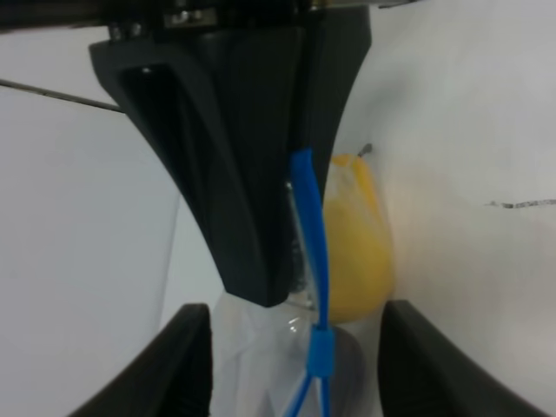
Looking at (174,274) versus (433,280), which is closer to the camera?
(433,280)

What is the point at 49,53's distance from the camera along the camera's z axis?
496mm

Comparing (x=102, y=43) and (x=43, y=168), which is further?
(x=43, y=168)

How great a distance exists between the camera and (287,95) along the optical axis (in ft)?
0.37

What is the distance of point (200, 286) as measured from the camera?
1.548ft

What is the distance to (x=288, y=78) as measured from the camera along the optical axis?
0.11 metres

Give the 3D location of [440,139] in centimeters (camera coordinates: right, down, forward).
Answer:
(8.5, -3.4, 27.7)

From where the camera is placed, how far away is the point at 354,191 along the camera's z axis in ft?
0.84

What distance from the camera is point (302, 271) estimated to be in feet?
0.46

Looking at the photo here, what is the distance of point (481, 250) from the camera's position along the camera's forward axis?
249 mm

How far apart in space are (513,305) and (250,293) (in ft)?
0.47

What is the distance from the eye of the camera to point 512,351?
232 mm

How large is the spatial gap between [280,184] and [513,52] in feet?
0.57

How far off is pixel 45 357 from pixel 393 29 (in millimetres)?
422

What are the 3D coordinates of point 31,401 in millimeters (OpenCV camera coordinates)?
(-230, 184, 499)

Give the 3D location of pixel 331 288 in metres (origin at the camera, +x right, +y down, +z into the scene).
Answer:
(0.025, 0.039, 0.246)

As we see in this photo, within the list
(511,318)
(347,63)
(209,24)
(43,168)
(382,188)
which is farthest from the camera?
(43,168)

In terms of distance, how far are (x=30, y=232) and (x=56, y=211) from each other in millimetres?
29

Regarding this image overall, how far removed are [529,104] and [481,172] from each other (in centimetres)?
3.6

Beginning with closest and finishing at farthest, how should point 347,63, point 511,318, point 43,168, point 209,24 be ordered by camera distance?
point 209,24 < point 347,63 < point 511,318 < point 43,168

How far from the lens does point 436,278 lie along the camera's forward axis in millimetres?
270

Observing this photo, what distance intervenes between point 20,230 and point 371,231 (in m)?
0.36

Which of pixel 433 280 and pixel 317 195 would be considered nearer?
pixel 317 195
